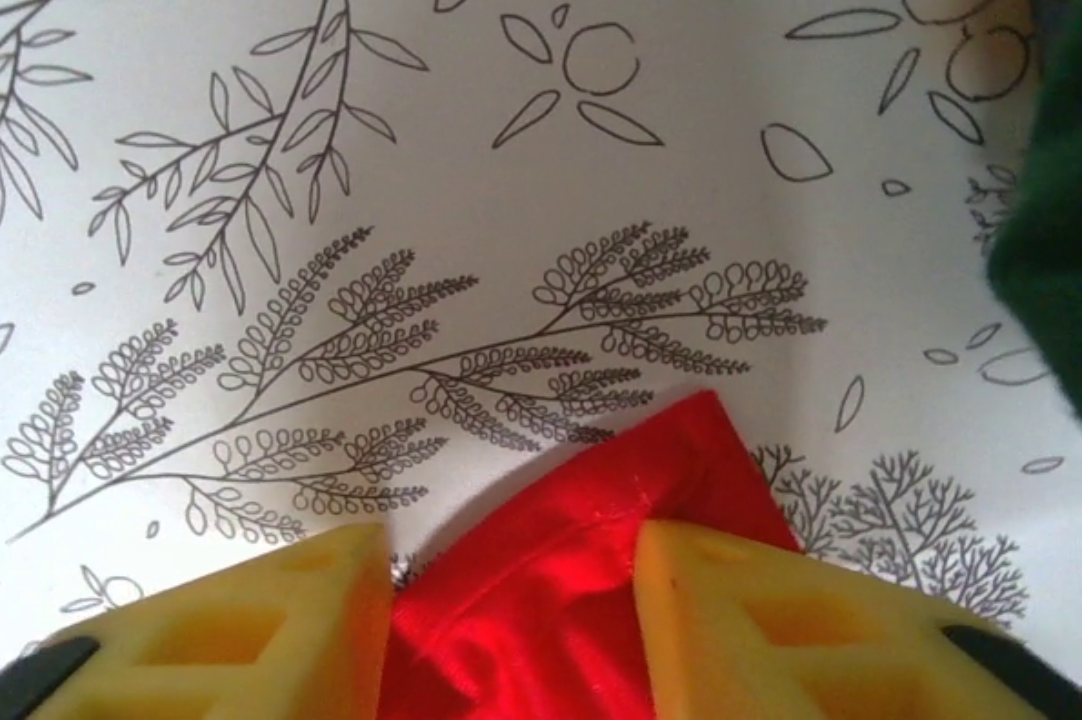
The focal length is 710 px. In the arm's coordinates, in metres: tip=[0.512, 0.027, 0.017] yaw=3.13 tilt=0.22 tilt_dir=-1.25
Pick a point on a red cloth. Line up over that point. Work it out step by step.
Red cloth: pixel (513, 628)
Where the gripper would land: (514, 553)
Error right in the image ≈ 0.000 m
Error up in the image ≈ -0.011 m
Image right, in the arm's axes = (cos(yaw), sin(yaw)) = (cos(3.13), sin(3.13)) = (-1.000, 0.012)
Image up, in the arm's axes = (-sin(yaw), cos(yaw)) = (-0.012, -1.000)
Move = error right × image right + error up × image up = 0.000 × (-1.000, 0.012) + (-0.011) × (-0.012, -1.000) = (0.000, 0.011) m
New position = tip + move = (0.512, 0.027) + (0.000, 0.011) = (0.512, 0.038) m
Length of the move = √(0.000² + 0.011²) = 0.011 m
Lined up before moving (within 0.02 m)? 0.011 < 0.02, so yes
